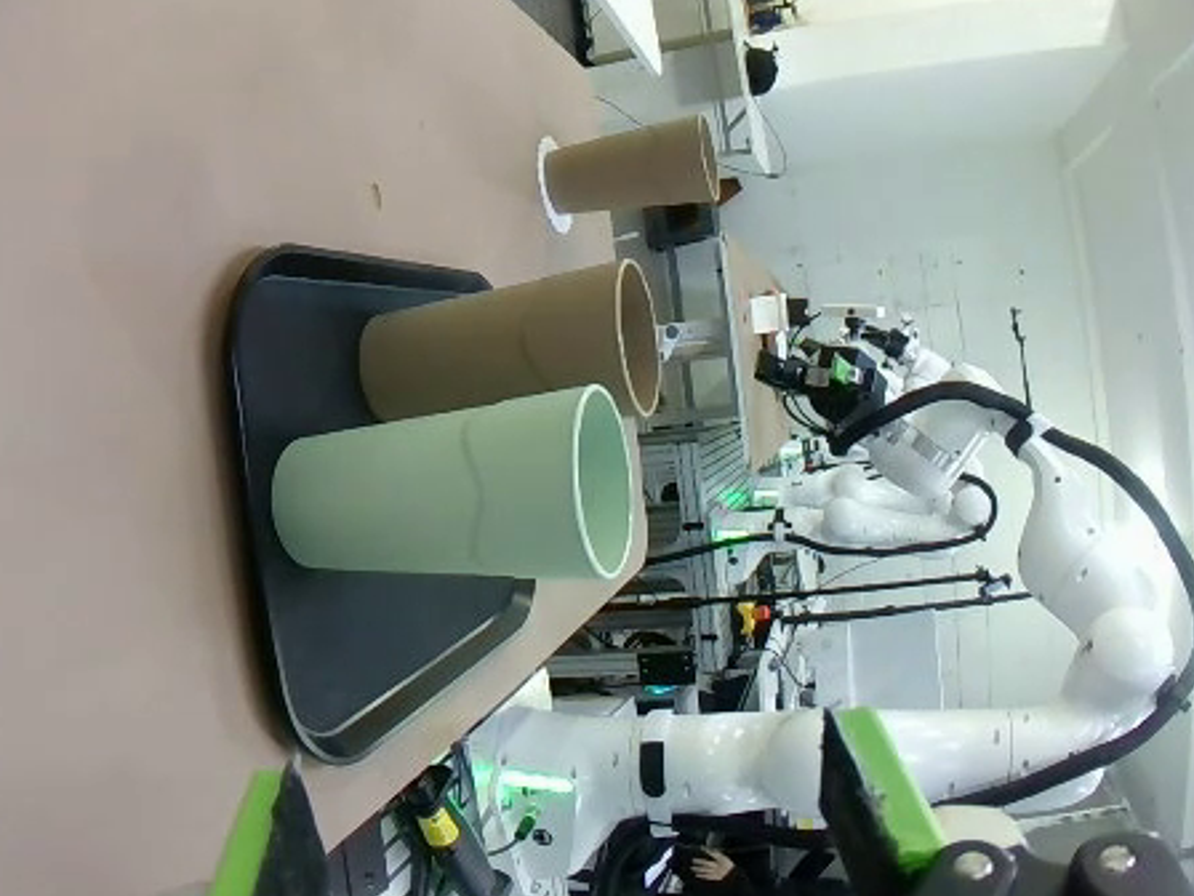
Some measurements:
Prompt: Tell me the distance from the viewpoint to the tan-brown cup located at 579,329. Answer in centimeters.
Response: It's roughly 47.9 centimeters from the lens.

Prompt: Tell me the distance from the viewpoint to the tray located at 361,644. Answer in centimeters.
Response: It's roughly 51.8 centimeters from the lens.

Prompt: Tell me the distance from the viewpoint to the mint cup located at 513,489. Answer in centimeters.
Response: It's roughly 38.7 centimeters from the lens.

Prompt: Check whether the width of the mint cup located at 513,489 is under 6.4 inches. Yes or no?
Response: Yes

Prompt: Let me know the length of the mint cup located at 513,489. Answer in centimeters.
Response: 17.1 centimeters.

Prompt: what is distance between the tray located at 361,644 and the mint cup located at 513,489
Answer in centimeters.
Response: Roughly 19.1 centimeters.

